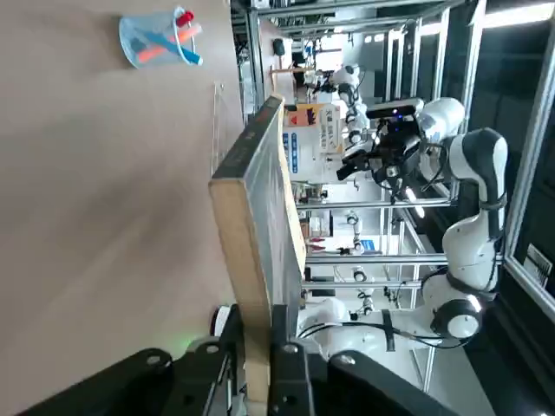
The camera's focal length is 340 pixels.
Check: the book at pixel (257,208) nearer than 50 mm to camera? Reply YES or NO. NO
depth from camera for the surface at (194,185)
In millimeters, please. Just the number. 866
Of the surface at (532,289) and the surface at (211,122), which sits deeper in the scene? surface at (532,289)
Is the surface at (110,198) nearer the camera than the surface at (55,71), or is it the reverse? surface at (55,71)
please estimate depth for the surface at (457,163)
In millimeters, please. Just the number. 725
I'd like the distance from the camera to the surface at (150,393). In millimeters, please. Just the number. 99
